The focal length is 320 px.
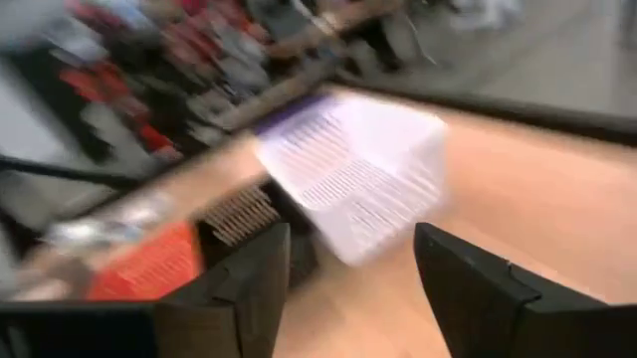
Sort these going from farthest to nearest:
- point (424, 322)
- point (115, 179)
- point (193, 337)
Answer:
point (115, 179) > point (424, 322) > point (193, 337)

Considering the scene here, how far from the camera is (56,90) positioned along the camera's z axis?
3.490 metres

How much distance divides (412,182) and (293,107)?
493 mm

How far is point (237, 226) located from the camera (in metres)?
0.393

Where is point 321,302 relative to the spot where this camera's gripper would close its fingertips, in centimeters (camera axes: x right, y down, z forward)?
(-0.9, 8.4, 15.8)

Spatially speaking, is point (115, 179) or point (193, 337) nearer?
point (193, 337)

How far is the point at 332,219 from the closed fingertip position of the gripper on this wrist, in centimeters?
14.9

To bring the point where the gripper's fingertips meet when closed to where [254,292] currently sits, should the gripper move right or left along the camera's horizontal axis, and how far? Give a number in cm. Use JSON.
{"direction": "left", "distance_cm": 2.4}

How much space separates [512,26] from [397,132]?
10.934 feet

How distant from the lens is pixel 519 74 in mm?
2140

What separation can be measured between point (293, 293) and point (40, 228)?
63.7cm

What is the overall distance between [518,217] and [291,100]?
59.9 cm

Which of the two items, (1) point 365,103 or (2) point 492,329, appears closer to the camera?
(2) point 492,329

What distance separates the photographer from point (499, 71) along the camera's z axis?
2.280 metres

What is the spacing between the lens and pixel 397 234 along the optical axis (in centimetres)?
29.7

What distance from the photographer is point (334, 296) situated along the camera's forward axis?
266mm

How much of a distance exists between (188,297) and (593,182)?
318mm

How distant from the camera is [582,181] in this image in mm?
263

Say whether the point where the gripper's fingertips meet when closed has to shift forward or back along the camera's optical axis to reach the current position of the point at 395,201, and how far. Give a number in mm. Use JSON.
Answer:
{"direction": "forward", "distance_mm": 167}

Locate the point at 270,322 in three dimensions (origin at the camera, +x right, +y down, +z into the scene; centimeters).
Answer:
(-1.3, 3.6, 8.0)

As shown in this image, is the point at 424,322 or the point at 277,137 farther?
the point at 277,137

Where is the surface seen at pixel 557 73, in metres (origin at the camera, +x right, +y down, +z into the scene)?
(1.477, -0.666, 1.971)

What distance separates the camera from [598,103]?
161.7 centimetres

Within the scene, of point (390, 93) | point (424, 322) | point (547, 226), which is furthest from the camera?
point (390, 93)

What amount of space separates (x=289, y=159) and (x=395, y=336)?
25.8 cm

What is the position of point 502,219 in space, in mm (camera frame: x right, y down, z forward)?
(151, 32, 265)

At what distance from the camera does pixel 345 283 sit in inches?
10.79
